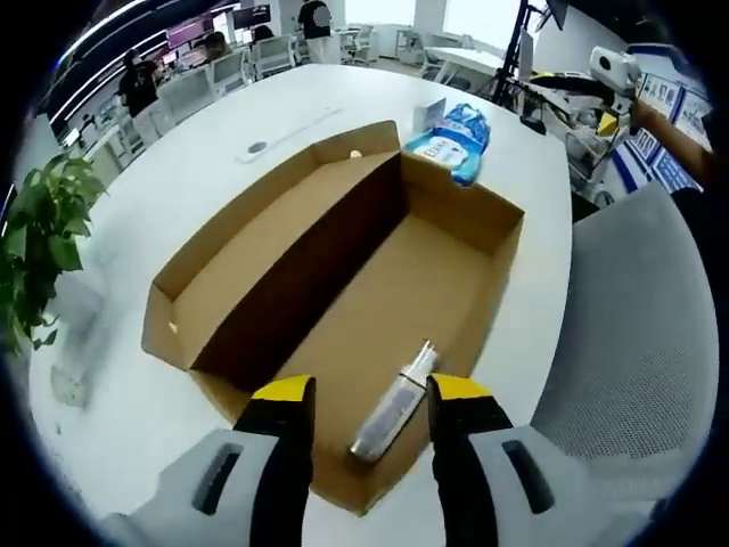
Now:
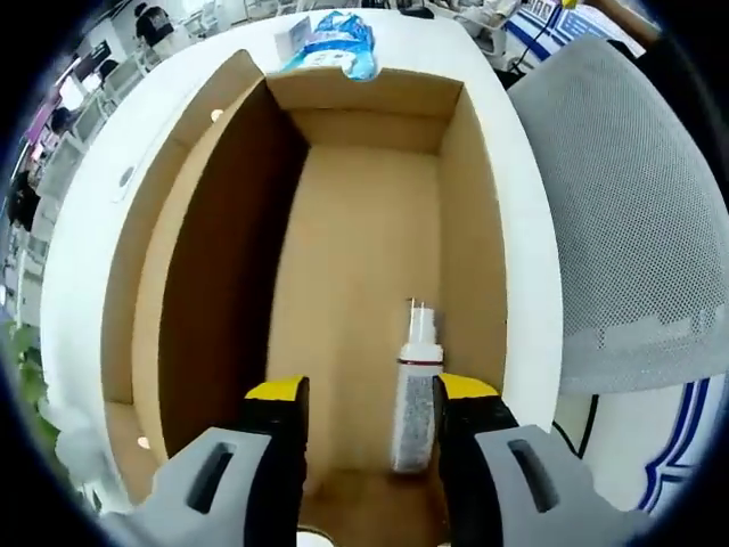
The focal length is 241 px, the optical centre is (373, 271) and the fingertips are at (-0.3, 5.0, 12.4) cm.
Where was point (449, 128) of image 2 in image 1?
[503, 241]
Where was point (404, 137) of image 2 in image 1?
[473, 234]
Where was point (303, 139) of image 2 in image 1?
[406, 204]
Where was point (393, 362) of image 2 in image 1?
[393, 379]
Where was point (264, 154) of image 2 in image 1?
[377, 204]
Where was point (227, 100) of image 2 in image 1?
[367, 150]
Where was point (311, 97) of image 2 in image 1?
[424, 180]
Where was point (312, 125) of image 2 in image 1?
[416, 197]
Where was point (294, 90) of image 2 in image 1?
[415, 171]
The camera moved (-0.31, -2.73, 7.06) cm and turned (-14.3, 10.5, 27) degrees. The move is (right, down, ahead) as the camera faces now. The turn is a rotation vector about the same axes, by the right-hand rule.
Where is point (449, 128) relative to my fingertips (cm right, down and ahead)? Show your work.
Match in image 1: (503, 241)
Lens distortion: too large to triangulate
Depth ≈ 16.8 cm
Right of the camera ≈ 6.3 cm
Down from the camera ≈ -11.9 cm
From the fingertips = (right, down, depth) − fingertips = (6.3, -11.9, 16.8) − (-0.3, 5.0, 12.4) = (6.6, -16.9, 4.4) cm
If I closed now, would that point be between the fingertips? no
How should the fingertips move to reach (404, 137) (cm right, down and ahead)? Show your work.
Match in image 1: (473, 234)
Lens distortion: too large to triangulate
Depth ≈ 19.1 cm
Right of the camera ≈ 2.8 cm
Down from the camera ≈ -12.0 cm
From the fingertips = (right, down, depth) − fingertips = (2.8, -12.0, 19.1) − (-0.3, 5.0, 12.4) = (3.1, -17.0, 6.7) cm
If I closed now, would that point be between the fingertips? no
